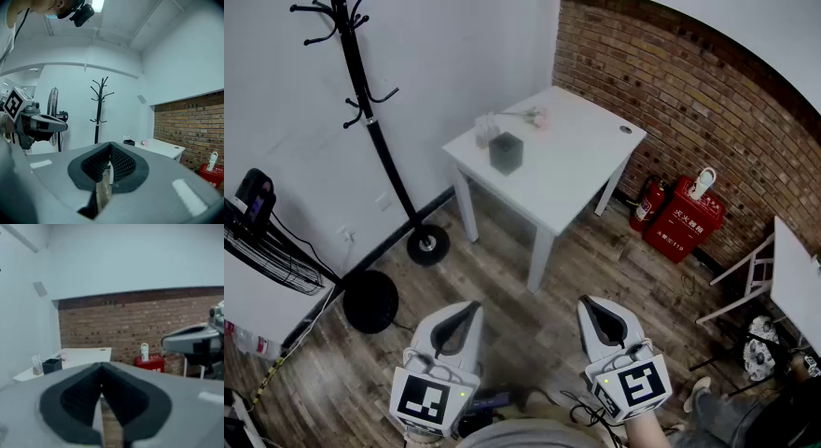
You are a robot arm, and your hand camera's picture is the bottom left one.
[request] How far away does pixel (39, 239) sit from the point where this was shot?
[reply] I'd say 0.89 meters.
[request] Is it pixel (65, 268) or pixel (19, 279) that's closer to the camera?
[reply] Pixel (19, 279) sits closer.
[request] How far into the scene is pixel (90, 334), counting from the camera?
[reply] The depth is 1.50 meters.
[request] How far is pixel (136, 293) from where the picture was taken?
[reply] It's roughly 1.40 meters from the lens.
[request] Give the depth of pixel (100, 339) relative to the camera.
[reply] 1.51 meters.
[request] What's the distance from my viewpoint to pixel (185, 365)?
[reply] The camera is 1.47 meters from pixel (185, 365).
